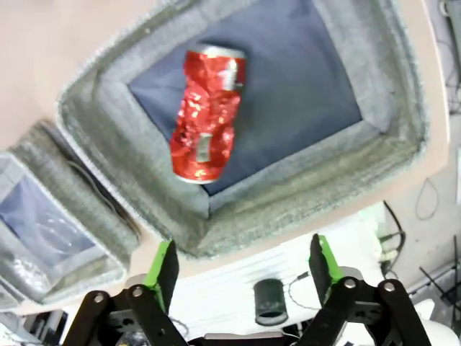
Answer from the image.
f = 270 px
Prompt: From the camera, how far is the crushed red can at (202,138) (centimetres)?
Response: That's 23.6 cm.

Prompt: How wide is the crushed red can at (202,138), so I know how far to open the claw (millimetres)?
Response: Best guess: 49 mm.

